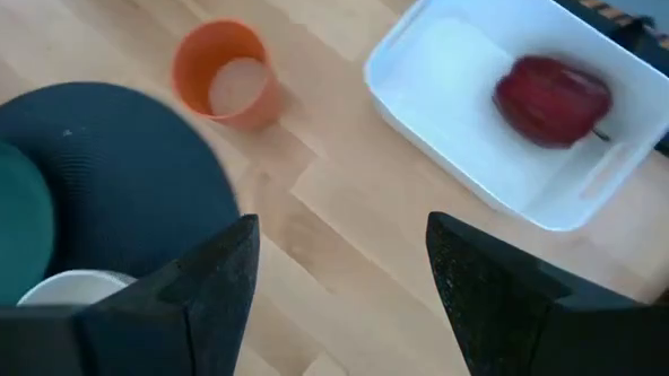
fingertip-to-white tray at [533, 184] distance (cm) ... 30.6
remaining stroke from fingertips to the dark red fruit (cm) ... 19.6
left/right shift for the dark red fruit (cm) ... right: 18.5
